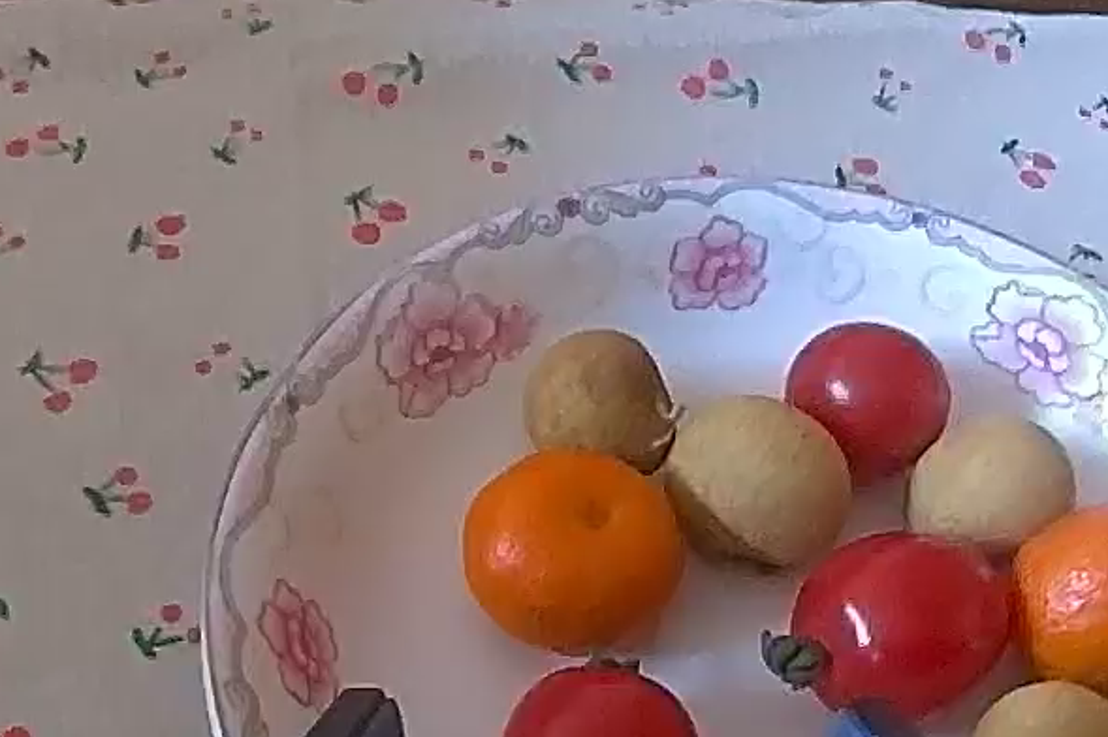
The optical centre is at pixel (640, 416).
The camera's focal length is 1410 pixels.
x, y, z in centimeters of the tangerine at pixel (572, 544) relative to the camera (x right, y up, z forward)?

(-0.8, -2.0, 20.6)

